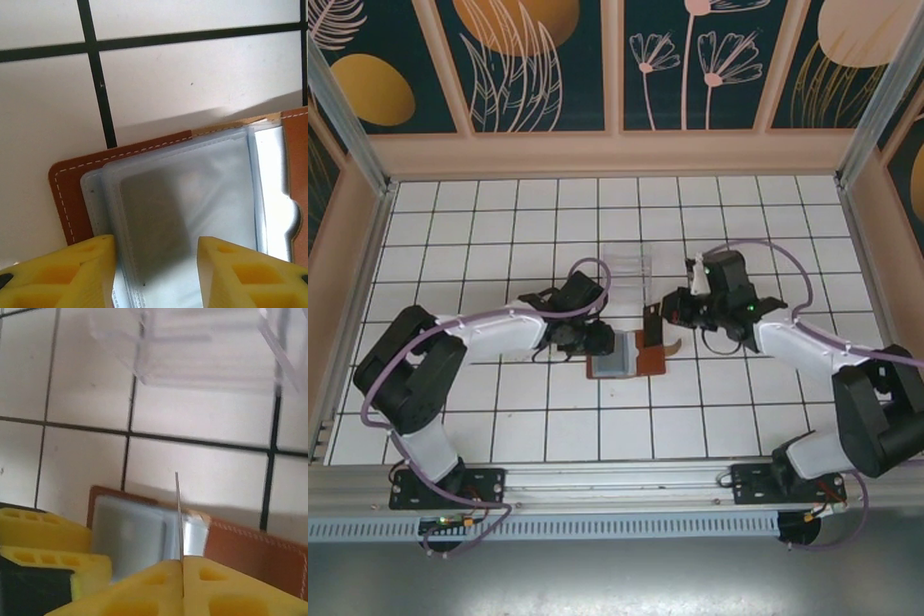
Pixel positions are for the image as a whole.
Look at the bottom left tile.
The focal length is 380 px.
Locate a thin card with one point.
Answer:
(180,528)

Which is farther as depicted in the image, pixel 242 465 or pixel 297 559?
pixel 242 465

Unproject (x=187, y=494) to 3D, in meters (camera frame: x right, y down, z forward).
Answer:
(0.019, 0.018, 0.213)

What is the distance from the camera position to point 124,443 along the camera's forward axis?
24.8cm

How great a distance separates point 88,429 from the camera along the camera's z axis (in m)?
0.274

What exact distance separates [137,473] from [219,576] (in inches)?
6.38

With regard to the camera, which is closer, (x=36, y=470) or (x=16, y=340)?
(x=36, y=470)

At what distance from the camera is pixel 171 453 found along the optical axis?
0.723ft

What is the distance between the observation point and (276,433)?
177mm

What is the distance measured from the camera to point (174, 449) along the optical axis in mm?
219

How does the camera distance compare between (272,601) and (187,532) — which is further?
(187,532)

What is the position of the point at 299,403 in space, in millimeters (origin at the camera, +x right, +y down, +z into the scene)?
(67, -27, 170)

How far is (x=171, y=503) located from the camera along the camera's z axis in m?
0.219

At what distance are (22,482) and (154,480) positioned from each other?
0.153 meters

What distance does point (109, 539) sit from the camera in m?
0.239

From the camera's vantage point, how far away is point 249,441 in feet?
0.613

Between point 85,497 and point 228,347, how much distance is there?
0.145 metres

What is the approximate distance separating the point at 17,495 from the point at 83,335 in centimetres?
15.0
